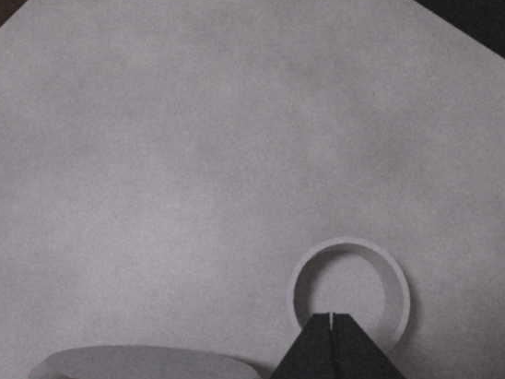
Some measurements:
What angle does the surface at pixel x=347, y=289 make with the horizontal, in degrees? 0 degrees
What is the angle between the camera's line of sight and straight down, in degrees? 12 degrees
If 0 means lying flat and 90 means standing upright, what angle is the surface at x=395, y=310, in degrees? 87 degrees
